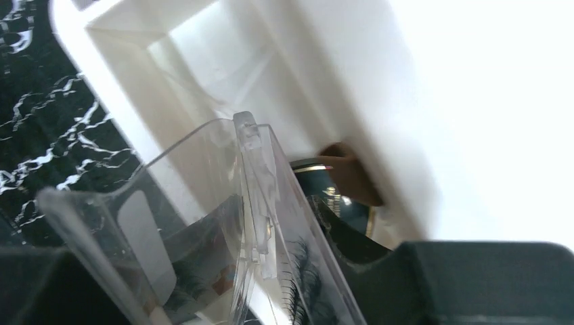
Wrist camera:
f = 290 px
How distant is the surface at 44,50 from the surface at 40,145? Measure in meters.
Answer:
Straight line: 0.096 meters.
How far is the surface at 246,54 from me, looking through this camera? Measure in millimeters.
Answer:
That's 208 millimeters.
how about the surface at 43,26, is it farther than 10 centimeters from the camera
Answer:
Yep.
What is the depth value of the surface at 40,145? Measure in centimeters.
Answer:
About 30.4 centimeters from the camera.
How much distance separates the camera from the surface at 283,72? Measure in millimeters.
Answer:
Somewhere near 210 millimeters.
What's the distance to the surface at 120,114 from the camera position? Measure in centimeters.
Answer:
15.3 centimeters.
